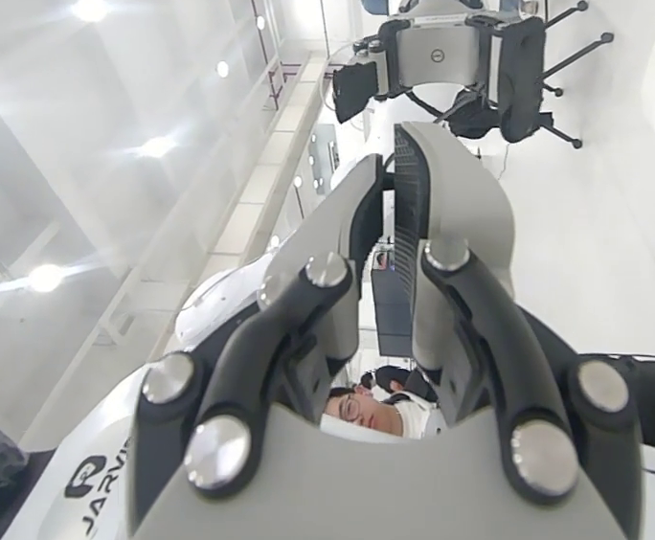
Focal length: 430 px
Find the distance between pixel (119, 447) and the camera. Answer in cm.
~47.4 cm.
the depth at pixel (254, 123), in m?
~6.286 m.
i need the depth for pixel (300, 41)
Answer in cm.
~648.9 cm.
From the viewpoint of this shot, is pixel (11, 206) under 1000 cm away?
Yep.
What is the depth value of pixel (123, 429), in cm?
~49.1 cm.
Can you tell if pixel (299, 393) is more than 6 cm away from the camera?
Yep.
